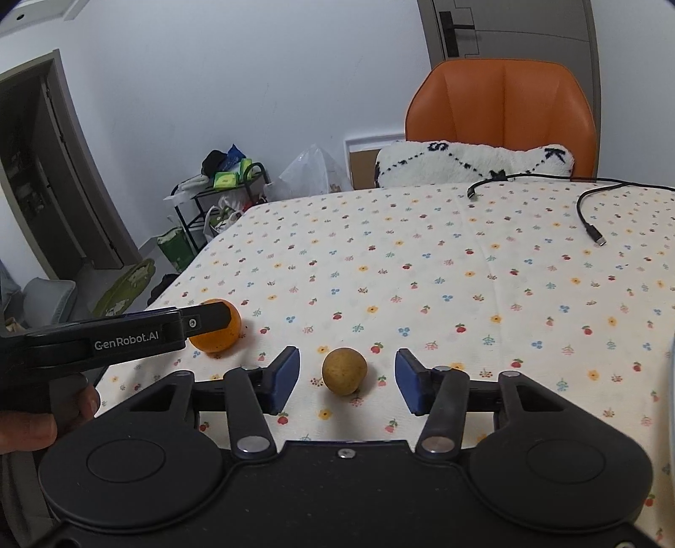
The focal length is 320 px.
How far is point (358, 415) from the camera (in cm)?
16.4
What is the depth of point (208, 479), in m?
0.043
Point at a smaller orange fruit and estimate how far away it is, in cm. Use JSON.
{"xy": [216, 341], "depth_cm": 21.1}
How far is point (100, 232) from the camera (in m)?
2.066
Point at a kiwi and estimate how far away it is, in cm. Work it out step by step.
Position in the image: (345, 368)
Edges: (325, 358), (361, 382)
Size in pixels = √((361 - 325)² + (382 - 358)²) = 43 px
Real size ≈ 2.4 cm
Depth = focal length × real size / size in pixels = 320 × 2.4 / 43 = 17.9 cm
